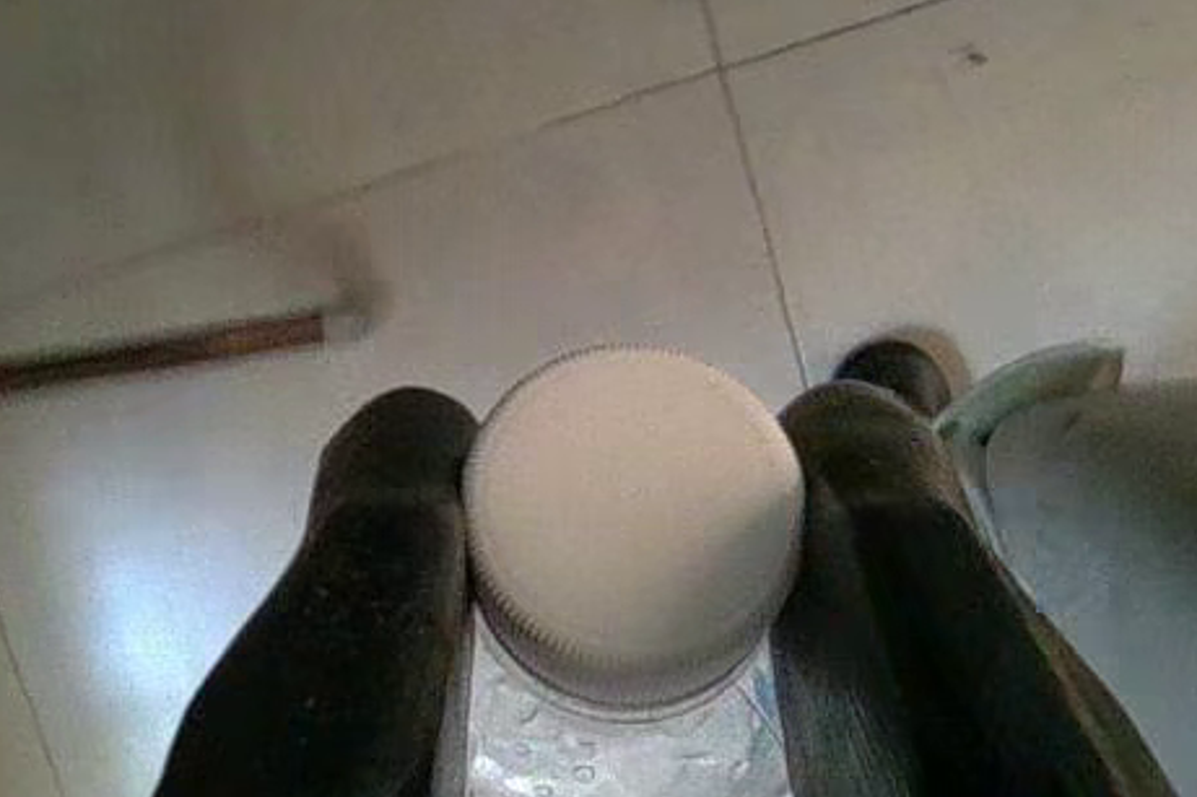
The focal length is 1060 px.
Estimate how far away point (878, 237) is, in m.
0.62
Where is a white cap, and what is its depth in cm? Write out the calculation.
Position in the image: (632, 484)
Edges: (633, 349), (633, 707)
Apparent size = 707 - 349 = 358 px
Real size ≈ 2.9 cm
Depth = focal length × real size / apparent size = 1060 × 2.9 / 358 = 8.6 cm
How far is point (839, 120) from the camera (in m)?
0.61
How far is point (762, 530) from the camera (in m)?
0.08
